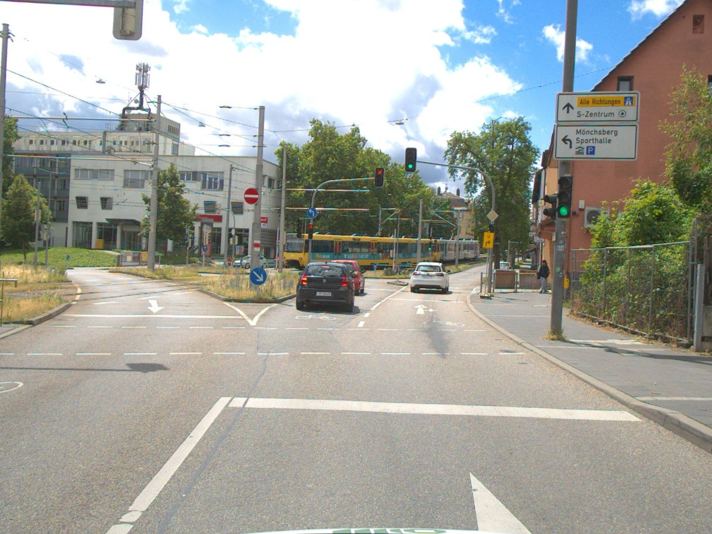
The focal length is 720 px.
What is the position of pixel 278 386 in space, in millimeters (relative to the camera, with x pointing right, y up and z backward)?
(-938, -1368, -8662)

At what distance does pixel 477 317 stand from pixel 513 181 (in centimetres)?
4189

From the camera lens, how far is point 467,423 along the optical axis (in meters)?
7.09

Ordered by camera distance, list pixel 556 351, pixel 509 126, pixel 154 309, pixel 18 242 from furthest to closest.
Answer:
pixel 18 242 → pixel 509 126 → pixel 154 309 → pixel 556 351

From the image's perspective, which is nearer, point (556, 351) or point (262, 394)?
point (262, 394)

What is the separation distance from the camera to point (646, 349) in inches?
518

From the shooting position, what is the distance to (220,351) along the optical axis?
456 inches

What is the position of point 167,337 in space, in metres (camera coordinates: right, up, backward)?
(-3.57, -1.26, -13.56)

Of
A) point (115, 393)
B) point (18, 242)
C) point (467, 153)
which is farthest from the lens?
point (18, 242)

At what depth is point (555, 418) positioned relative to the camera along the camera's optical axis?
734 cm

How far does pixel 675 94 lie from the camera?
26390 mm

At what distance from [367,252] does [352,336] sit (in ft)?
213

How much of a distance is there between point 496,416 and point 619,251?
15277mm

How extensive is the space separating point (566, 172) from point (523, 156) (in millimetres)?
30647

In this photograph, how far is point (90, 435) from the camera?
244 inches

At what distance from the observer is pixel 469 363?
440 inches

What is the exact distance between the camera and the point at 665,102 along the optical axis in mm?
26448

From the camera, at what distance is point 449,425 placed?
689 centimetres

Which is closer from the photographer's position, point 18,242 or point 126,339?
point 126,339

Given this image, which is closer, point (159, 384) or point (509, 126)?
point (159, 384)

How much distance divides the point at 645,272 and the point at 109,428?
1327 cm

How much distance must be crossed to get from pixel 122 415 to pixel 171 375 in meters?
2.29

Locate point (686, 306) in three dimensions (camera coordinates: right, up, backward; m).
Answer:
(6.48, -0.74, -14.13)
